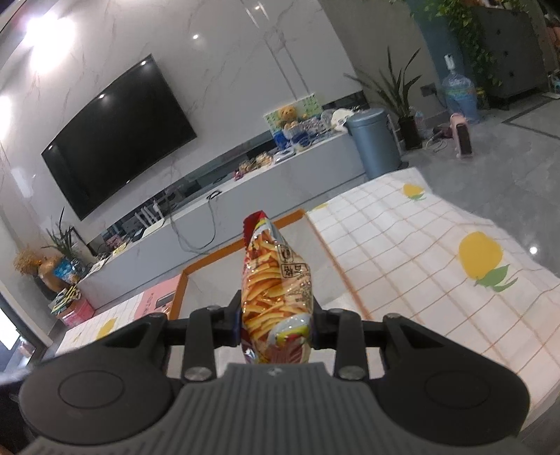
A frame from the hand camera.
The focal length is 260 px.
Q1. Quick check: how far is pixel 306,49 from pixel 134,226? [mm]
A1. 1802 millimetres

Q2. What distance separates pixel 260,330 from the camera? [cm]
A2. 9.6 centimetres

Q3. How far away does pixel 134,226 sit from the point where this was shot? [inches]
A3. 72.0 inches

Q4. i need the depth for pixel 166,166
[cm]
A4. 166.8 centimetres

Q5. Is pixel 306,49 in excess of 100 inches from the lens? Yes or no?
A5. no

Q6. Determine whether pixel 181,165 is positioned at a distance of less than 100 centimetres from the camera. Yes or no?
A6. no

